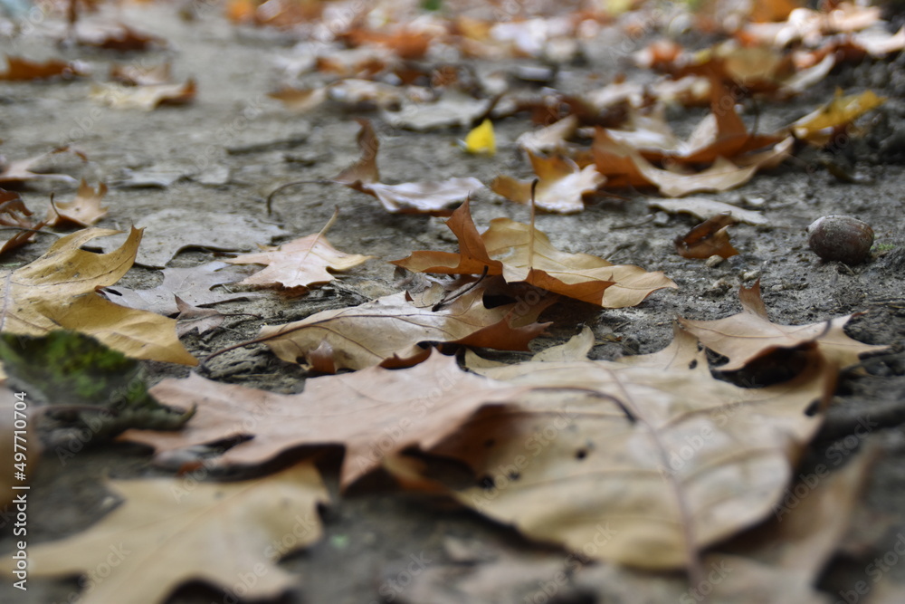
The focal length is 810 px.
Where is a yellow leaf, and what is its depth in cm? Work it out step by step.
Position in the image: (835, 115)
Endpoints: (795, 135), (884, 97)
Size in the image = sqrt((884 - 795)^2 + (135 - 97)^2) = 97 px
Actual size: about 5.8 cm
Distance from the camera = focal length * actual size / size in the image = 810 * 5.8 / 97 = 48.4 cm
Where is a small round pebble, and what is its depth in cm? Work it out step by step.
Position in the image: (841, 239)
Endpoints: (807, 233), (872, 244)
Size in the image = sqrt((872 - 807)^2 + (244 - 233)^2) = 66 px
Actual size: about 2.8 cm
Distance from the camera = focal length * actual size / size in the image = 810 * 2.8 / 66 = 34.4 cm
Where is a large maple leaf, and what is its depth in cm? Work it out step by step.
Position in the image: (637, 456)
Endpoints: (423, 474), (804, 445)
Size in the image = sqrt((804 - 423)^2 + (474 - 445)^2) = 382 px
Actual size: about 10.4 cm
Distance from the camera = focal length * actual size / size in the image = 810 * 10.4 / 382 = 22.1 cm
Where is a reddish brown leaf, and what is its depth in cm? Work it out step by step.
Position in the image: (328, 414)
Endpoints: (122, 436), (519, 389)
Size in the image = sqrt((519 - 122)^2 + (436 - 389)^2) = 400 px
Actual size: about 12.2 cm
Distance from the camera = focal length * actual size / size in the image = 810 * 12.2 / 400 = 24.7 cm
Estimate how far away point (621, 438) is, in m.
0.23
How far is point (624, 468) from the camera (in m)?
0.22
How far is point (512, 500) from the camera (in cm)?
21.7
